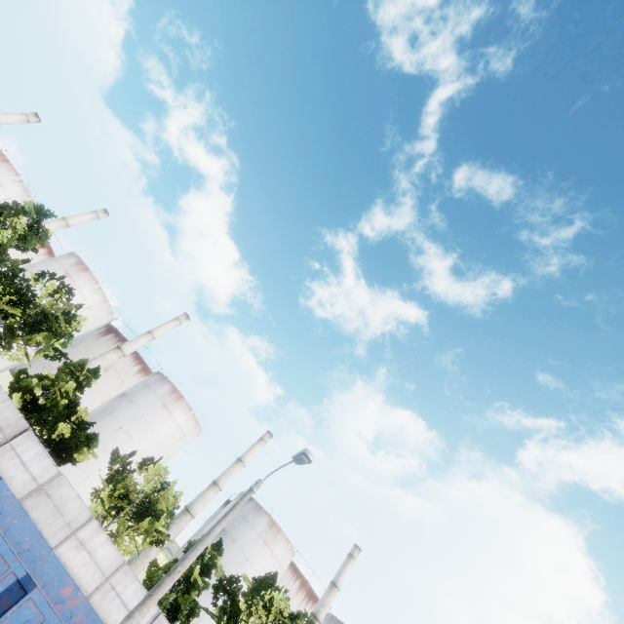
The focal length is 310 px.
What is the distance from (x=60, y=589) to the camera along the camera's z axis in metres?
13.1

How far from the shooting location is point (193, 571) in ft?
73.2

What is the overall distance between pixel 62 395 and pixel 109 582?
13.9 metres

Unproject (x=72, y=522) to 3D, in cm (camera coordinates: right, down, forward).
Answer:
(-1232, 1082, 1606)

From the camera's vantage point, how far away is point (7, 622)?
957 cm

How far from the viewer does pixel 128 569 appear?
53.5ft

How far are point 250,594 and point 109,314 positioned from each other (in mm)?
46599

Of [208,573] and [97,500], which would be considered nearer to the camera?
[97,500]

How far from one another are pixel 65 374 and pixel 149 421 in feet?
75.7

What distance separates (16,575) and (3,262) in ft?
67.8

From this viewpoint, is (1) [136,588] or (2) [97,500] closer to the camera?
(1) [136,588]

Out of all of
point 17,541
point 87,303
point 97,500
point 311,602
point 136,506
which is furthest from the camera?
point 311,602

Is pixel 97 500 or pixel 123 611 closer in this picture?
pixel 123 611

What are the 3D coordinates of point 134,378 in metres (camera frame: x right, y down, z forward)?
(-45.09, 16.92, 79.06)

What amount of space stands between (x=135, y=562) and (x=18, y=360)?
109 ft

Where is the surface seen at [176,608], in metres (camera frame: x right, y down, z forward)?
(-8.74, 19.22, 20.20)

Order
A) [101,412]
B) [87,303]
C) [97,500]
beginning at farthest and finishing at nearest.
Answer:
[87,303] > [101,412] > [97,500]

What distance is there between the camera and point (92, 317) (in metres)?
50.0

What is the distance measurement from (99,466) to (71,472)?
2899 mm

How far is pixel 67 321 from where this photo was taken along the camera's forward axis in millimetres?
24109

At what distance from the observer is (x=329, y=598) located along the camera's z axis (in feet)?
155

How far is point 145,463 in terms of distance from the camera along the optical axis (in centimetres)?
2177

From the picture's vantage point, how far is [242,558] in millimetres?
43594
